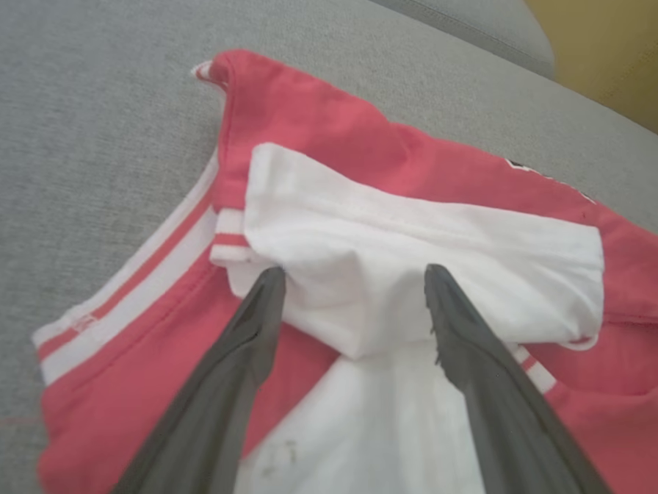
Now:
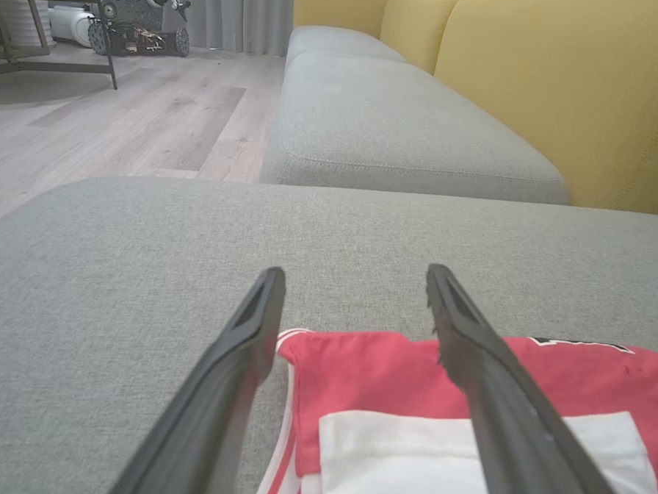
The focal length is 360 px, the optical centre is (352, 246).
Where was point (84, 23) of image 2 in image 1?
out of view
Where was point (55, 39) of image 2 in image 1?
out of view
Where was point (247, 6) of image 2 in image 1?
out of view
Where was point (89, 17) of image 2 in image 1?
out of view
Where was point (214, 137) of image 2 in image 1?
out of view
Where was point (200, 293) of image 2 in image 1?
[114, 18]
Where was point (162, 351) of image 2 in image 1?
[52, 65]
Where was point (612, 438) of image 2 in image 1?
[576, 246]
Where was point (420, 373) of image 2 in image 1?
[384, 149]
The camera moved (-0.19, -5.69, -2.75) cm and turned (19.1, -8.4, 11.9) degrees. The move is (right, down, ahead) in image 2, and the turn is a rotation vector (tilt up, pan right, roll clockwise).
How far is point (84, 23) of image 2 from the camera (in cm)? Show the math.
Same point in image 1: out of view, so can't triangulate
Estimated depth ≈ 254.1 cm
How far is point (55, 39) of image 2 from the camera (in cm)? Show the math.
Same point in image 1: out of view, so can't triangulate
Estimated depth ≈ 269.1 cm
